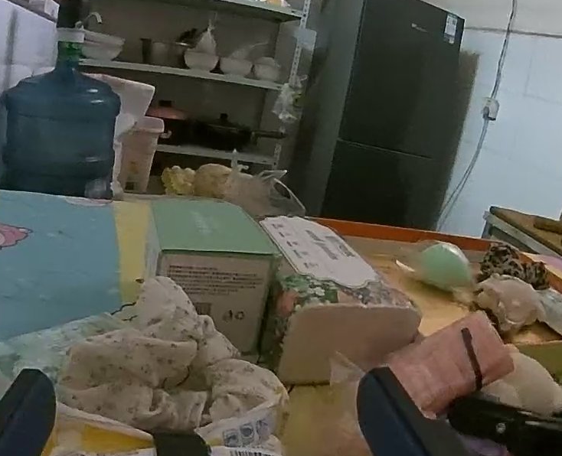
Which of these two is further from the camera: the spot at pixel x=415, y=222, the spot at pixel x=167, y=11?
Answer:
spot at pixel x=415, y=222
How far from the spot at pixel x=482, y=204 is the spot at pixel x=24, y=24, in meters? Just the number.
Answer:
2.03
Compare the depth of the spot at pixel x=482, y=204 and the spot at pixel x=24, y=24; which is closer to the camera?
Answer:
spot at pixel x=24, y=24
